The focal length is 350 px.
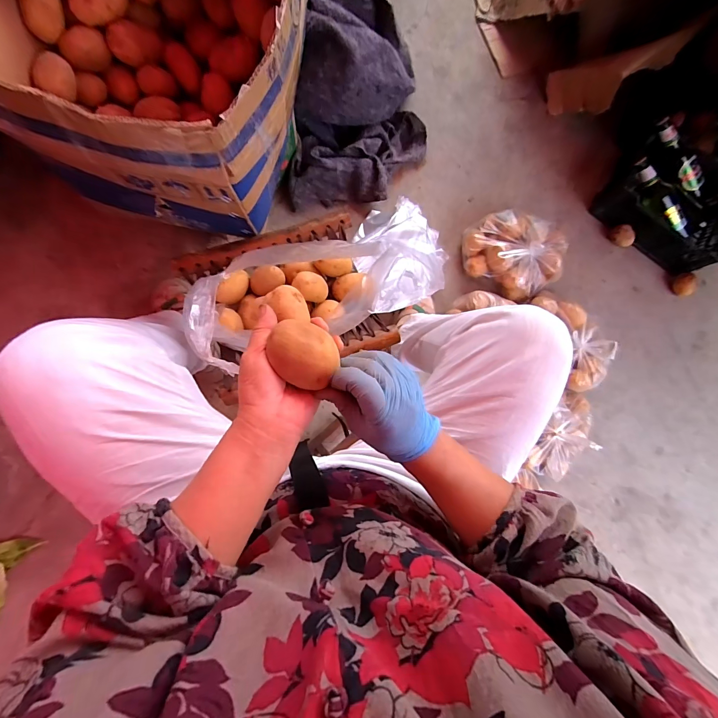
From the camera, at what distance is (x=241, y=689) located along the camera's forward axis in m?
0.203

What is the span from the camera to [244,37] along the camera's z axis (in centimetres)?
50.4

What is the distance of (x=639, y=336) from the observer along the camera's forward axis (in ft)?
2.980

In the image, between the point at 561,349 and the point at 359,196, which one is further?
the point at 359,196

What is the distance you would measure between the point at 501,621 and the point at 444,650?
0.042 metres

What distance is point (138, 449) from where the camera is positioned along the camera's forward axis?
36.7 cm

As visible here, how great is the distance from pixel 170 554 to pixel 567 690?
0.838ft

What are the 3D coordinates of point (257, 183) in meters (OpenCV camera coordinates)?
(-0.141, -0.244, 0.485)

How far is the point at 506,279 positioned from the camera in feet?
2.812

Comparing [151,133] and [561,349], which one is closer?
[151,133]

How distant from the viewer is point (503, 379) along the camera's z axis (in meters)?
0.420

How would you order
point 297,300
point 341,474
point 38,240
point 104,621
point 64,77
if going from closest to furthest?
point 104,621 < point 297,300 < point 341,474 < point 64,77 < point 38,240

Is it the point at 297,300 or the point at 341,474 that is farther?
the point at 341,474

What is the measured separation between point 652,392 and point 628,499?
28.1 cm

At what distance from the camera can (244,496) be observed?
0.284 metres

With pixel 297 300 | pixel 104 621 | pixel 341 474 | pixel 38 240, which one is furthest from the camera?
pixel 38 240

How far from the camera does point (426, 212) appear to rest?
92.3cm

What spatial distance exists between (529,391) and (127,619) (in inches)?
16.88

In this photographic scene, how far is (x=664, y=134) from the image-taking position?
85.5 cm

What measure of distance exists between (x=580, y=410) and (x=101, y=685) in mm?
933

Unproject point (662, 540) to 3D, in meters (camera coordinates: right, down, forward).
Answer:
(0.768, 0.459, 0.881)

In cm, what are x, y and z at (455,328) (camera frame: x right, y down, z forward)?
(14.5, -4.6, 52.3)

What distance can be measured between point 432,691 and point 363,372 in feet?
0.660
